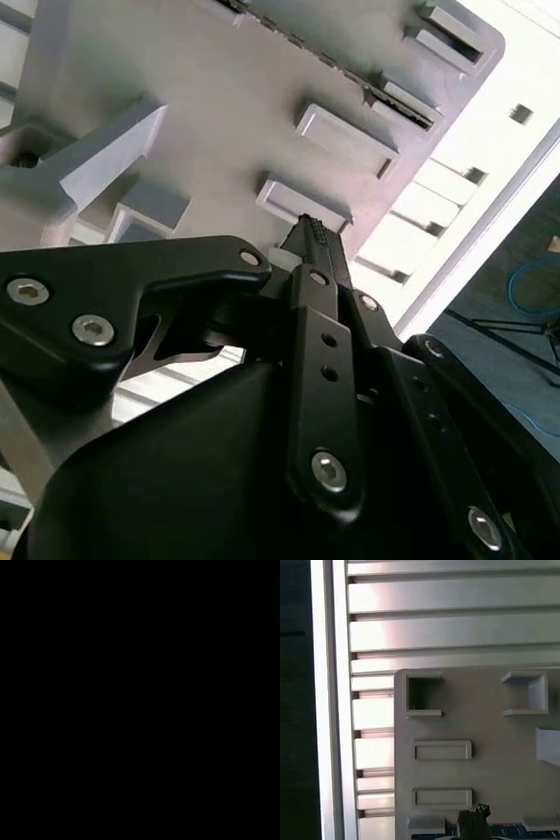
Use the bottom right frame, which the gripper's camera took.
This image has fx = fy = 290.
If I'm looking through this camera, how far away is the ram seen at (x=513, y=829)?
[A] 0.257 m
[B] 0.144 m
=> A
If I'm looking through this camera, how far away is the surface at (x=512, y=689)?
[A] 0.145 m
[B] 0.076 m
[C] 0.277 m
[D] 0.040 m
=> C
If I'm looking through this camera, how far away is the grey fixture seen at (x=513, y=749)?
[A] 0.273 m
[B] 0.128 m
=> A
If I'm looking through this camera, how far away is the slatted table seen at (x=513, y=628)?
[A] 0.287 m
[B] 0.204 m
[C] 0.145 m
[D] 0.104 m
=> A
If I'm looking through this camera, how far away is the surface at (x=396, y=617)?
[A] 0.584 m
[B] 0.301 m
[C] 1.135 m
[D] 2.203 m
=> B
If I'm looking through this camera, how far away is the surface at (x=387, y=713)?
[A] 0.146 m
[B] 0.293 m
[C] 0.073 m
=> B
